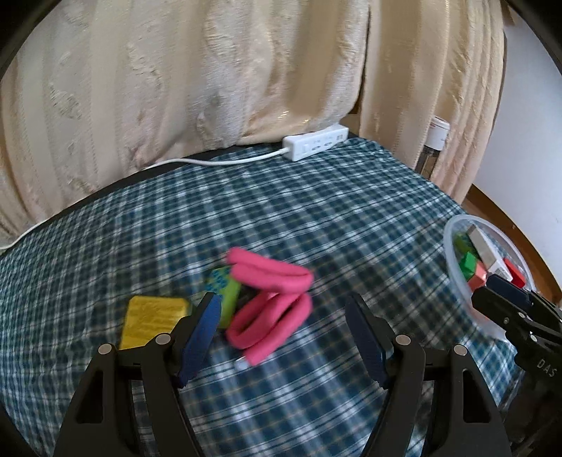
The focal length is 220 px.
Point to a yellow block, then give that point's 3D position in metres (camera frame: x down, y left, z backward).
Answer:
[151,316], at (0.065, 0.109, -0.149)

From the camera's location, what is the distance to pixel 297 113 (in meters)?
0.384

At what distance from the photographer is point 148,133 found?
1.053 ft

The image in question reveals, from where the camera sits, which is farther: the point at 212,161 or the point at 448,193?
the point at 448,193

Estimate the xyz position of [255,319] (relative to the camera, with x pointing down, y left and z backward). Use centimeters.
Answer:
(6.9, 2.2, -17.4)

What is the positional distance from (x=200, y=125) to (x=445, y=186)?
131.6 cm

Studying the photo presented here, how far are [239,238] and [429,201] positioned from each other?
338 millimetres

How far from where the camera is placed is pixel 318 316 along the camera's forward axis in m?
0.193

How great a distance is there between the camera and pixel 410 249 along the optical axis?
0.819ft

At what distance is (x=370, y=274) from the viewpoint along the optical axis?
225 millimetres

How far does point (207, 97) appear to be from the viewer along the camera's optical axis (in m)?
0.286

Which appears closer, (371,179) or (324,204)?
(324,204)

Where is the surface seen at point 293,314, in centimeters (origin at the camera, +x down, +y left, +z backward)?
(6.4, -0.9, -17.6)

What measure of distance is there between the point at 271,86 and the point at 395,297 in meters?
0.447

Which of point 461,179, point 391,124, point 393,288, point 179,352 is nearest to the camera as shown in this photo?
point 179,352

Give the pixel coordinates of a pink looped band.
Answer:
(270, 302)

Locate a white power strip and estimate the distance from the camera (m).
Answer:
(316,142), 0.406 m

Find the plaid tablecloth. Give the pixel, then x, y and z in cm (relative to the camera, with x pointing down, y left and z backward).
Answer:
[316,210], at (-3.9, -4.7, -29.7)

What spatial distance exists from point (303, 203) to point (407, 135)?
1.431 ft

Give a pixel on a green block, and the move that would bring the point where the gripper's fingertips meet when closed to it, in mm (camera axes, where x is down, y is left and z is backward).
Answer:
(224, 291), offset (12, 50, -50)

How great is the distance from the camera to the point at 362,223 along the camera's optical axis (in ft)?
0.917

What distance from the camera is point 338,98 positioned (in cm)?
32.7
